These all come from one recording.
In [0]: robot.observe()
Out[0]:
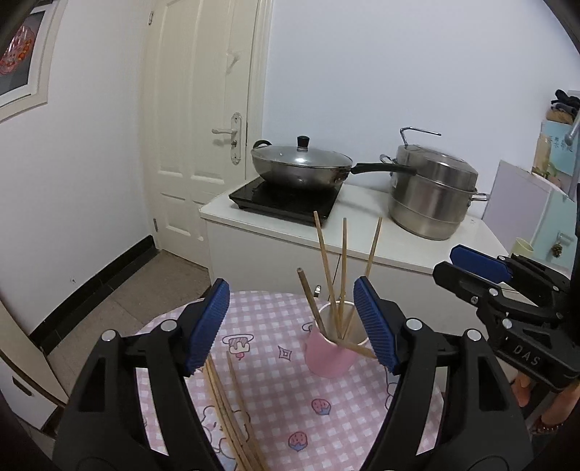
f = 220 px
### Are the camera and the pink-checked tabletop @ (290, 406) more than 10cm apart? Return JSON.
{"estimate": true}

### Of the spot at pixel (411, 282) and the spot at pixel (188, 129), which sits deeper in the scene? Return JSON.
{"estimate": "spot at pixel (188, 129)"}

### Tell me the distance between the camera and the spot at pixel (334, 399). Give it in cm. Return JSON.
{"estimate_cm": 25}

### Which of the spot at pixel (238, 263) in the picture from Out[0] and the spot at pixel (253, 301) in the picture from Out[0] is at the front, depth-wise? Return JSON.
{"estimate": "spot at pixel (253, 301) in the picture from Out[0]"}

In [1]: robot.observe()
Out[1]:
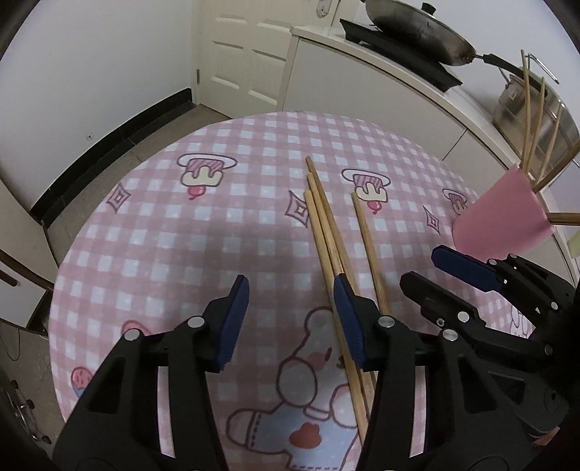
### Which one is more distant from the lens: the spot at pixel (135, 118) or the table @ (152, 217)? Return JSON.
{"estimate": "spot at pixel (135, 118)"}

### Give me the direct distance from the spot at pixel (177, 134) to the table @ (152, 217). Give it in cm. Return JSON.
{"estimate_cm": 130}

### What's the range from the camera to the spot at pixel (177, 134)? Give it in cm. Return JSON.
{"estimate_cm": 117}

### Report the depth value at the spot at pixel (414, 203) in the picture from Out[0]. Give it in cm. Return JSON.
{"estimate_cm": 55}

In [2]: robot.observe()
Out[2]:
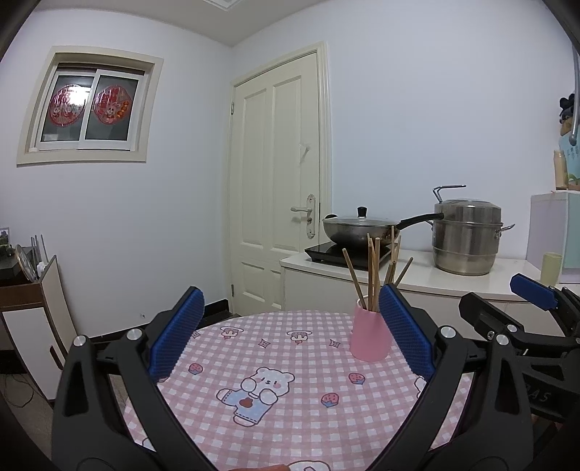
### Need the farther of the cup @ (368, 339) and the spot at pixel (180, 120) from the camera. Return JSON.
{"estimate": "spot at pixel (180, 120)"}

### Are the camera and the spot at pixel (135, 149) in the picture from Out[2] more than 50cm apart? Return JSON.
{"estimate": true}

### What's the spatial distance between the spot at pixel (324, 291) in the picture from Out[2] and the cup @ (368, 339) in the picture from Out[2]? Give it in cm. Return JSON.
{"estimate_cm": 37}

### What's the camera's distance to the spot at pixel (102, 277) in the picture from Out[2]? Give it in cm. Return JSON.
{"estimate_cm": 105}

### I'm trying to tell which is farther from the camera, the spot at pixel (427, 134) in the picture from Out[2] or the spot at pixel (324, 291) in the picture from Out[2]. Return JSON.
{"estimate": "spot at pixel (427, 134) in the picture from Out[2]"}

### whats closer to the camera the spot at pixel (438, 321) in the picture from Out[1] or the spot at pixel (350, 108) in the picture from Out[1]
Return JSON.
{"estimate": "spot at pixel (438, 321) in the picture from Out[1]"}

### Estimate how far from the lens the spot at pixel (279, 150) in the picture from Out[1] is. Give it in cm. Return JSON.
{"estimate_cm": 21}

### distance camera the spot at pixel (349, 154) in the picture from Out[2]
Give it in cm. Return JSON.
{"estimate_cm": 114}

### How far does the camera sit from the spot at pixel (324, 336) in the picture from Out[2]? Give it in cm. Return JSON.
{"estimate_cm": 44}

